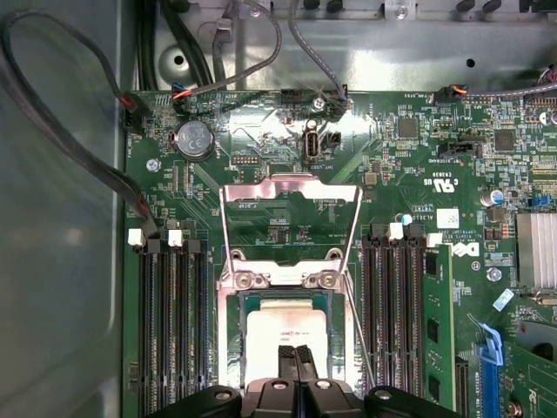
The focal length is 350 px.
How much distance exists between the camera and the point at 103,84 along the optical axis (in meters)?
0.174

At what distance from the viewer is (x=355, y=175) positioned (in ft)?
0.649

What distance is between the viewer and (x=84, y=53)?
0.158 metres

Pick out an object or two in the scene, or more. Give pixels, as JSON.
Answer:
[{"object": "cpu cover", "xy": [291, 182]}]

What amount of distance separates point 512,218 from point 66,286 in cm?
23.4

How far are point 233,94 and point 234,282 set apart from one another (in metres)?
0.107

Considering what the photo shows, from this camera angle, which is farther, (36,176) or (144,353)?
(144,353)

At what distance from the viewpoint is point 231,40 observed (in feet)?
0.705

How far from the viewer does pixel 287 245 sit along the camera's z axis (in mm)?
194

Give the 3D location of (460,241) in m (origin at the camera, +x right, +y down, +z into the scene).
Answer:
(0.105, 0.016, 0.198)

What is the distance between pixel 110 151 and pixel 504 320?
239 millimetres

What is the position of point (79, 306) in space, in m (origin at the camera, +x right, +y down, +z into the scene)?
(-0.089, 0.042, 0.153)

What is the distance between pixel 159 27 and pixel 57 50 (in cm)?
9.5

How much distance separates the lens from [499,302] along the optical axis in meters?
0.196

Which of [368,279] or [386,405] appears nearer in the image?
[386,405]

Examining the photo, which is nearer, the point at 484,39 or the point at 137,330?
the point at 137,330

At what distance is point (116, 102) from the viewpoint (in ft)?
0.620

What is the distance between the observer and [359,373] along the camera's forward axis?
190mm
